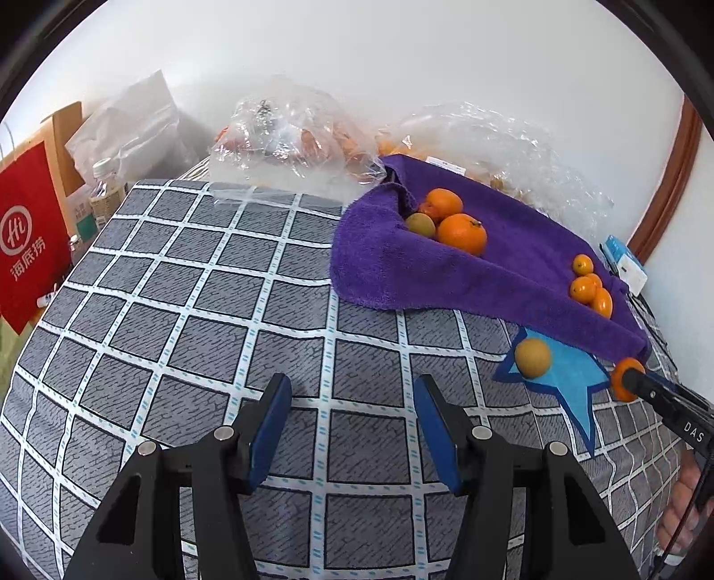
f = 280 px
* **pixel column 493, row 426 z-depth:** 12 centimeters.
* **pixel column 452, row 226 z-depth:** 20 centimeters.
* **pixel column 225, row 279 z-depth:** 16 centimeters.
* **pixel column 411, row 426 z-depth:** 12 centimeters.
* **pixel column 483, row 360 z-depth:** 16 centimeters.
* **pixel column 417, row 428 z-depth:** 12 centimeters.
